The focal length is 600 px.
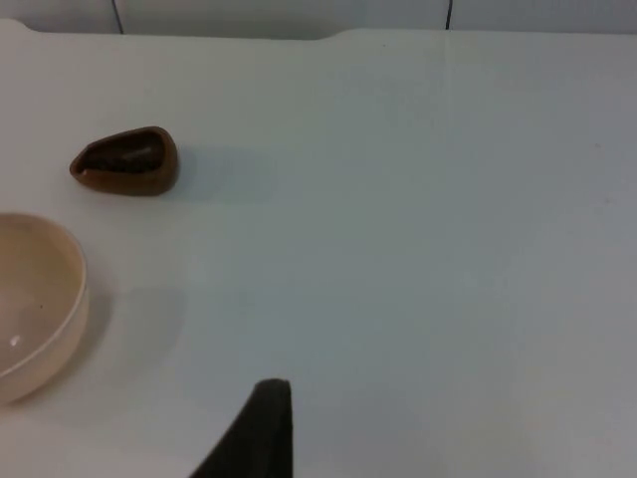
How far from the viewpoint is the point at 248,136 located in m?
0.600

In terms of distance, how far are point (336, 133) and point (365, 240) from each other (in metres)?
0.144

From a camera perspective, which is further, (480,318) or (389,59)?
(389,59)

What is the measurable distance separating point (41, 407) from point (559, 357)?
360mm

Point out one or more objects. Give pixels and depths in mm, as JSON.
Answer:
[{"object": "bowl", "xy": [35, 303], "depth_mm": 470}, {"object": "cup", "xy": [126, 162], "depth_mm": 551}]

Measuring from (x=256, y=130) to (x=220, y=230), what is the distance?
0.138 metres

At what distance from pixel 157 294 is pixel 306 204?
15.0 centimetres

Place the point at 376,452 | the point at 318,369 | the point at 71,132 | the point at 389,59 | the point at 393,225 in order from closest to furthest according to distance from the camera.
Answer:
1. the point at 376,452
2. the point at 318,369
3. the point at 393,225
4. the point at 71,132
5. the point at 389,59

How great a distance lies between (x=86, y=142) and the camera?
0.599m

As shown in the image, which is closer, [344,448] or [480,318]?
[344,448]

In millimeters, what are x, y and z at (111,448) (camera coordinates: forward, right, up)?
(396, -133, -125)

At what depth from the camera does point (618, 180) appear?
54.6 centimetres

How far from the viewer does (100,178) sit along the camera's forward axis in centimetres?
53.7

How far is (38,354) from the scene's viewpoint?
37.0 cm

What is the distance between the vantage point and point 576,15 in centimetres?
69.9

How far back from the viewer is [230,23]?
735mm

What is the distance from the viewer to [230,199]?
0.544 m

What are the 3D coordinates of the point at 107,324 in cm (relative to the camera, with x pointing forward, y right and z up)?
(46.0, -15.8, -5.1)
